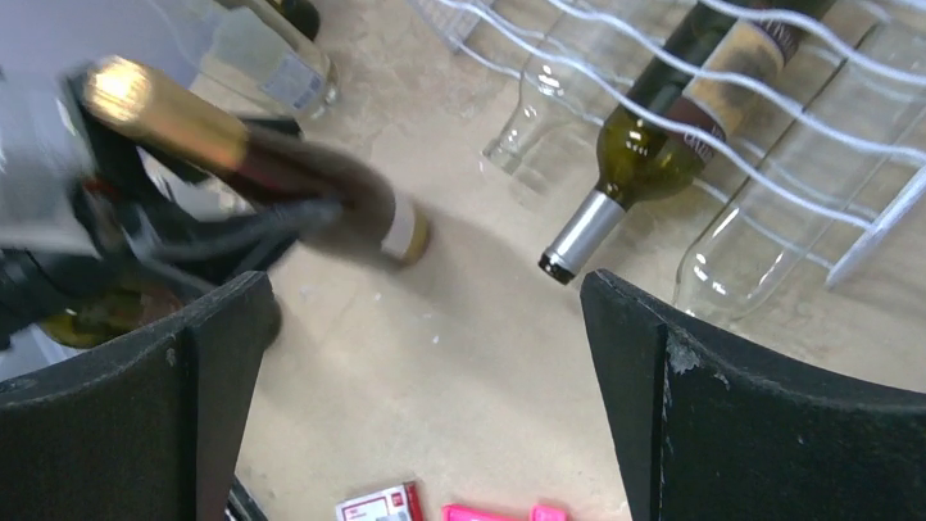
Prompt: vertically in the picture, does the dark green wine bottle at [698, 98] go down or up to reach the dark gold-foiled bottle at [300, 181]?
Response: down

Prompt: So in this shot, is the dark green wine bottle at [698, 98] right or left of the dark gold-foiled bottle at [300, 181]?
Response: right

